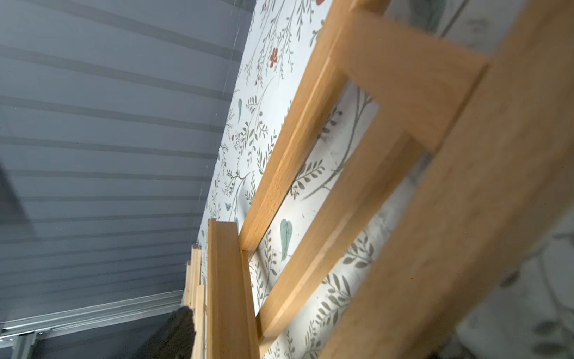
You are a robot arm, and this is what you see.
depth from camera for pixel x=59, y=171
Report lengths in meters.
It's roughly 0.340 meters from the lens.
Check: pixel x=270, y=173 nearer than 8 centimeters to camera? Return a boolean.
false
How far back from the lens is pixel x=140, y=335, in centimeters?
I'd estimate 70.1 centimeters.
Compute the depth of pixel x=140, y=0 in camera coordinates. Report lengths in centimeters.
Estimated at 23.5 centimeters.
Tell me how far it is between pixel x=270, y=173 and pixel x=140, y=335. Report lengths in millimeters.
I'd say 822 millimeters.
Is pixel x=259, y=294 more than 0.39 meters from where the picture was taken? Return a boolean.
false
